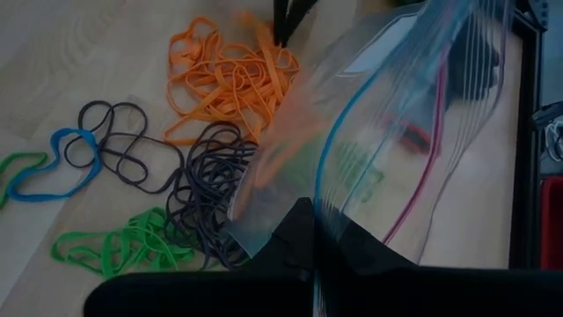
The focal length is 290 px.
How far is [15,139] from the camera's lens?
21.0 cm

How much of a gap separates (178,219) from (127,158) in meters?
0.065

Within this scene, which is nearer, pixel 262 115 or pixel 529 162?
pixel 262 115

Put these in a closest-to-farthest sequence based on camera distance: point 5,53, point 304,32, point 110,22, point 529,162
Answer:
1. point 5,53
2. point 110,22
3. point 304,32
4. point 529,162

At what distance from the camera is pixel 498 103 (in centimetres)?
42.0

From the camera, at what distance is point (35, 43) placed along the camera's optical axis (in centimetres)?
22.8

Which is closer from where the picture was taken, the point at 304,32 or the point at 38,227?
the point at 38,227

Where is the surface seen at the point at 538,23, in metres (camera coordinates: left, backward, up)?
(-0.418, -0.464, 0.224)

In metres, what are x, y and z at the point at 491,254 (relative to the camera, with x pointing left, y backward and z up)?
(-0.258, -0.351, -0.119)

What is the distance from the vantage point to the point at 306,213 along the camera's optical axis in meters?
0.085

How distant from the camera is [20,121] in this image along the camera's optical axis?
213 millimetres

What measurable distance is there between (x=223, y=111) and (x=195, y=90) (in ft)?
0.103

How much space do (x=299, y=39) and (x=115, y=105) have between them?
200 mm

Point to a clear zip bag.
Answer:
[397, 151]

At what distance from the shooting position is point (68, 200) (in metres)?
0.213

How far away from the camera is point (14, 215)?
200mm

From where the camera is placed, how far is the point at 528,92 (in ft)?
1.427
